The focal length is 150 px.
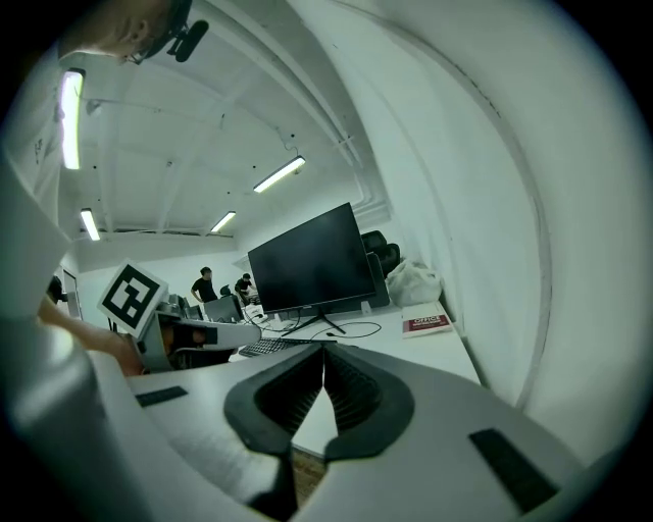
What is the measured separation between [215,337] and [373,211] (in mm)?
3449

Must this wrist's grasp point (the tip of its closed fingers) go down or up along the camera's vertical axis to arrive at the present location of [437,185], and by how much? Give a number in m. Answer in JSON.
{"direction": "up", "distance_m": 0.236}

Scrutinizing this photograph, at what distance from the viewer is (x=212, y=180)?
2.49 meters

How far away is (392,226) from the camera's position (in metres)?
3.10

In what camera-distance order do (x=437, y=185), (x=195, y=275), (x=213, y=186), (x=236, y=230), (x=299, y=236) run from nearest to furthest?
(x=437, y=185), (x=299, y=236), (x=213, y=186), (x=195, y=275), (x=236, y=230)

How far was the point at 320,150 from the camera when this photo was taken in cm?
261.2

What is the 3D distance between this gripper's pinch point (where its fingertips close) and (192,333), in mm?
135

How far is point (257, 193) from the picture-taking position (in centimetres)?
351.4

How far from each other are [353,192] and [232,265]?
430.3cm

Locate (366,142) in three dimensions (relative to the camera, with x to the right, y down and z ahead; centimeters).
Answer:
(71.6, -217.3, 229.8)

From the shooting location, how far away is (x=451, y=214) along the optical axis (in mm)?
272

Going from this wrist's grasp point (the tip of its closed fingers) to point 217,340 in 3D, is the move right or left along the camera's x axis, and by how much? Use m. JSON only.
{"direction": "left", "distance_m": 0.111}

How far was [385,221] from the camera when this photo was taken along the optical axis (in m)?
3.14

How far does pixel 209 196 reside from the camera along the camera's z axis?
2.88 meters

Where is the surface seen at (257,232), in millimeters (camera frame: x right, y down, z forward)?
(-1994, -882, 4191)

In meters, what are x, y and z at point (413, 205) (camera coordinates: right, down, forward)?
(0.446, -0.298, 0.703)

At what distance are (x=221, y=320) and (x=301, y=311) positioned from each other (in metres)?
1.00

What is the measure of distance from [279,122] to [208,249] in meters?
4.13

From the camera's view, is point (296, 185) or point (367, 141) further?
point (296, 185)

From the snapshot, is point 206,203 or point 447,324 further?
point 206,203

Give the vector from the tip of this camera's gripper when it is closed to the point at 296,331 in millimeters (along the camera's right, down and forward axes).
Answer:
(-133, 263, 564)

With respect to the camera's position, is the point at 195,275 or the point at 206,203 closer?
the point at 206,203

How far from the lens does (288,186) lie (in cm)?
339.6

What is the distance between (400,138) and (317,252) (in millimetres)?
518

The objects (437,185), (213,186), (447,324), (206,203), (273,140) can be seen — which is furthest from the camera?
(206,203)

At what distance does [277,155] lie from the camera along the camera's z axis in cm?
251.1

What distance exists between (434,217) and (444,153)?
0.26 m
